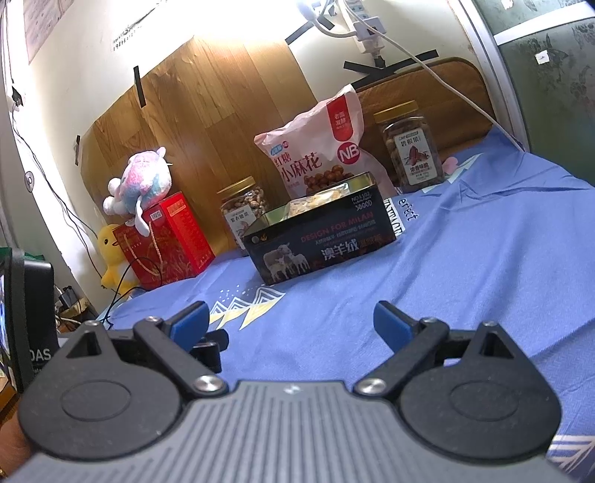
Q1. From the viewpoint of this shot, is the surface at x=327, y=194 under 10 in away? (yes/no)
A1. no

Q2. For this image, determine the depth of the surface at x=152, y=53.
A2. ~21.9 in

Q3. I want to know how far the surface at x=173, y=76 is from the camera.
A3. ~22.6 in

